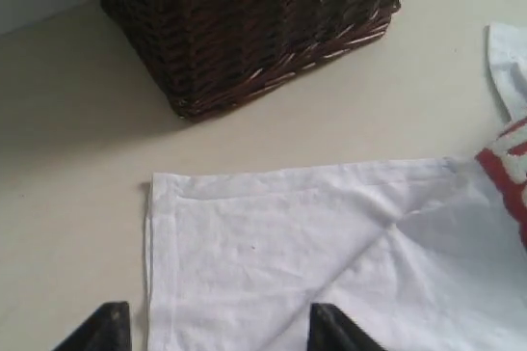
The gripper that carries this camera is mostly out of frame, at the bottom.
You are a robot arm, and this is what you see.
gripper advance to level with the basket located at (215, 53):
34 centimetres.
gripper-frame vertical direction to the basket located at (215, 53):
Up.
